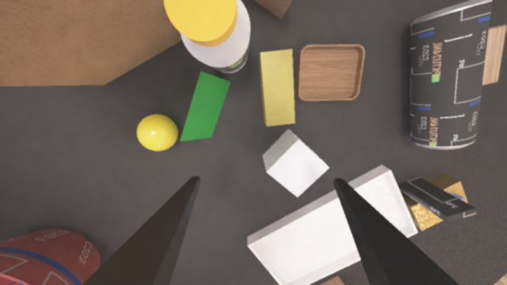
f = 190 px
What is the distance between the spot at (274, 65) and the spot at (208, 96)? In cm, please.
7.3
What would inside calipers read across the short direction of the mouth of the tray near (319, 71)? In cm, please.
5.3
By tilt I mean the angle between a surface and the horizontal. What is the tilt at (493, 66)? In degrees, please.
0
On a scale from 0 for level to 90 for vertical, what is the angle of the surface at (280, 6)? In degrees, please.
90
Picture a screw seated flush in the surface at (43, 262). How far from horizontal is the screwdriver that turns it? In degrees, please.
21
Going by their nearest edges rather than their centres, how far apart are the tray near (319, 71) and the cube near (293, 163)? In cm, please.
3.7
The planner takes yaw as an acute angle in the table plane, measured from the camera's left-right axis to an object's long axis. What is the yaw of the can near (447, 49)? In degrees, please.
76
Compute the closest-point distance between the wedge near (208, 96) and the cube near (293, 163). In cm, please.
6.8
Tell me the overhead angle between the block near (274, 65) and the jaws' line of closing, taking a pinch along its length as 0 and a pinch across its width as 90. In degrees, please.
84
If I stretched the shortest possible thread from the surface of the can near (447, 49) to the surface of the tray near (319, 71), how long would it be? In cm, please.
4.4
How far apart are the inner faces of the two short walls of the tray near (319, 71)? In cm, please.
6.5
